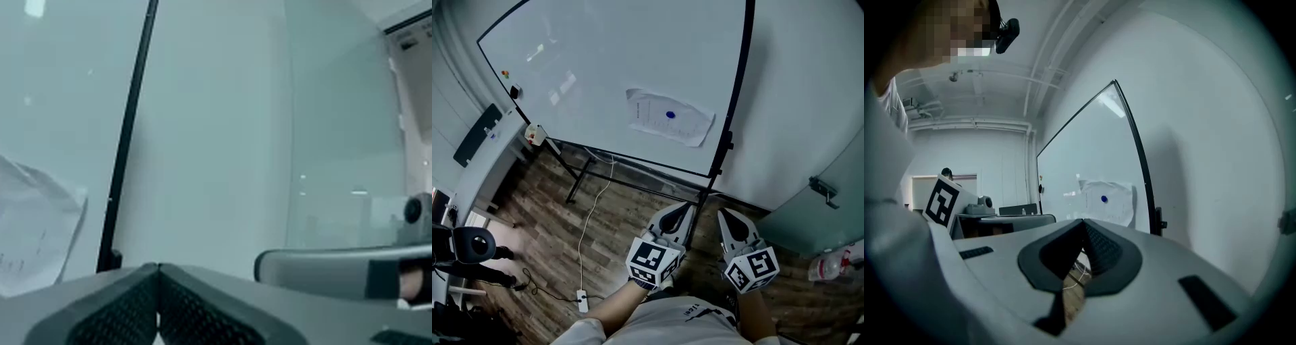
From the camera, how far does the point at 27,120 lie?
0.906ft

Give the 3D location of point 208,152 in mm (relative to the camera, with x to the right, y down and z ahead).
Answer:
(-23, -68, 836)

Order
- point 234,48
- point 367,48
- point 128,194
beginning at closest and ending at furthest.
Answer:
point 128,194 < point 234,48 < point 367,48

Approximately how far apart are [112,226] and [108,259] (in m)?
0.058

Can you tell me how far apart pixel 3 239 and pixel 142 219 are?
45.2 cm

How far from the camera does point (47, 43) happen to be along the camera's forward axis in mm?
287

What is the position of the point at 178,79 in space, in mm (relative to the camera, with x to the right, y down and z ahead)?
(-120, -321, 782)

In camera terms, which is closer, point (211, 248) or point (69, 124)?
point (69, 124)

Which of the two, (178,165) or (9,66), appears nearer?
(9,66)

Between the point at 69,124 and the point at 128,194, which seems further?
the point at 128,194

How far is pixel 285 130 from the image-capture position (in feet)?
3.487

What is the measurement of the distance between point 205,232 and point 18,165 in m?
0.638

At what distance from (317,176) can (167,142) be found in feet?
1.633

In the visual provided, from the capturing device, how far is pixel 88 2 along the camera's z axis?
1.076ft

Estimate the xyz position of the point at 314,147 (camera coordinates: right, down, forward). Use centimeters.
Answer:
(32.0, -7.5, 78.9)

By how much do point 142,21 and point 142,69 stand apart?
0.105 metres

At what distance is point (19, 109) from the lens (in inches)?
10.53

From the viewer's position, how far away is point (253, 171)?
945mm

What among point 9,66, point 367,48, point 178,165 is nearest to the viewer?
point 9,66

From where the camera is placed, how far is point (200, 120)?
823mm

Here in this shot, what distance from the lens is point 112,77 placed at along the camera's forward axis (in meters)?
0.363

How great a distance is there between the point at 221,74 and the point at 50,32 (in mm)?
680

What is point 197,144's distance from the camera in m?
0.812
